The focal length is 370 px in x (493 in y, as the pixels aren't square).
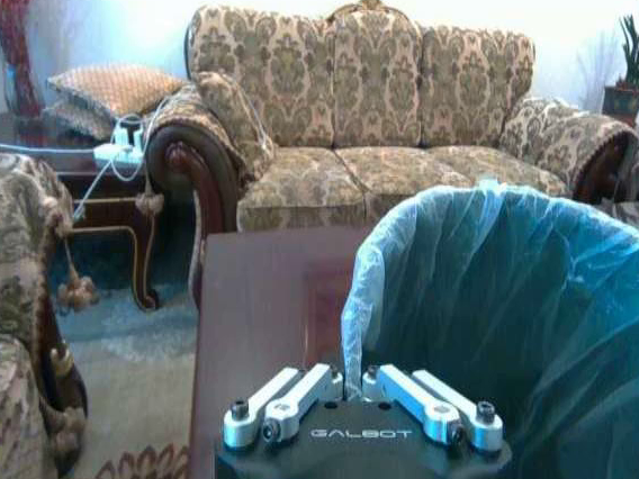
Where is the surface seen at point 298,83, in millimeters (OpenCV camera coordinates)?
(-107, -612, 1906)

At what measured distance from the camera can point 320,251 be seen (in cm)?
97.5

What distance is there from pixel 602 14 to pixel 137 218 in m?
3.128

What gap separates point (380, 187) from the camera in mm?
1543

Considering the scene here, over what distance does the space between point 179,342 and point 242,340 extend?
875mm

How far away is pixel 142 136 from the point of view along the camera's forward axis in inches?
57.00

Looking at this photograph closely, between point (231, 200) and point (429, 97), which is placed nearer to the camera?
point (231, 200)

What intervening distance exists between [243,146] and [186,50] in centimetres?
72.2

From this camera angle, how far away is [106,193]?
1.404 meters

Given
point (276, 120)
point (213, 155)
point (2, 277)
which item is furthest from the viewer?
point (276, 120)

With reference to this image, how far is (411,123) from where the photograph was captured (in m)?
2.069

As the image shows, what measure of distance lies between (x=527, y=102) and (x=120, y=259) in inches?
88.72

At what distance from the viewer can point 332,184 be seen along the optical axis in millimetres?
1537

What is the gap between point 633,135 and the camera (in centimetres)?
173.5

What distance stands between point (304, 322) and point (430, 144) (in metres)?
1.627

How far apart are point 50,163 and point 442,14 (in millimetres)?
2182

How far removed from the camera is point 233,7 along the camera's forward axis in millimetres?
1816

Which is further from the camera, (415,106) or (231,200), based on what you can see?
(415,106)

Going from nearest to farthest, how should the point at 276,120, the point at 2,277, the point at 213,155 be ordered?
the point at 2,277
the point at 213,155
the point at 276,120

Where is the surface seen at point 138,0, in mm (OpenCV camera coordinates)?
(-947, -943, 1933)

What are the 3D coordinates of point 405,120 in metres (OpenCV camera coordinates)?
(0.491, -0.509, 2.060)

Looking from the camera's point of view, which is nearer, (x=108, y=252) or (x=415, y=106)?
(x=108, y=252)

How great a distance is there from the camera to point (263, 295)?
2.673 feet
